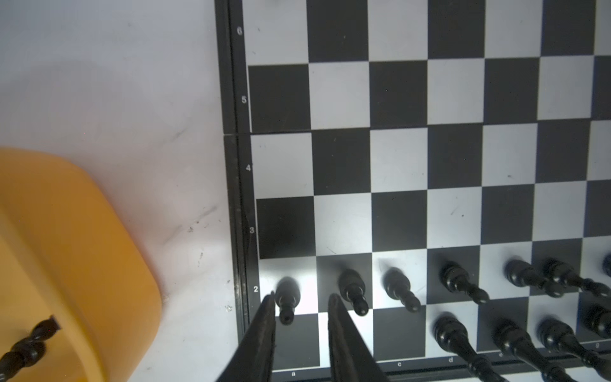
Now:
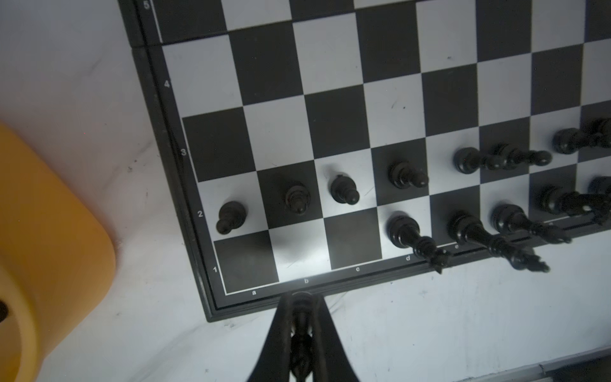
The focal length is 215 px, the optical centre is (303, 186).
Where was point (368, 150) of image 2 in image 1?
[425, 250]
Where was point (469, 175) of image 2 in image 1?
[520, 287]
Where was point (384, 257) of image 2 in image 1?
[427, 355]
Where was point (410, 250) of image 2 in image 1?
[455, 354]
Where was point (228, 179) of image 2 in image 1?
[288, 259]
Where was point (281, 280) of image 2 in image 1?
[322, 365]
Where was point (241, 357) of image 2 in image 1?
out of view
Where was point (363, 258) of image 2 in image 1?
[407, 353]
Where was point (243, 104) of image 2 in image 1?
[314, 194]
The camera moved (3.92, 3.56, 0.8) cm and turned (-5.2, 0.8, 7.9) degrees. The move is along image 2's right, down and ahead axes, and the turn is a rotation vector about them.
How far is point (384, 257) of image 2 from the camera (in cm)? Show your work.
Match in image 1: (427, 355)
Lens distortion: small, but non-square pixels can throw off triangulation
Estimated depth ≈ 14.6 cm
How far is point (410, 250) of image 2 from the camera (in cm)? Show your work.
Match in image 1: (455, 354)
Lens distortion: small, but non-square pixels can throw off triangulation
Estimated depth ≈ 14.7 cm
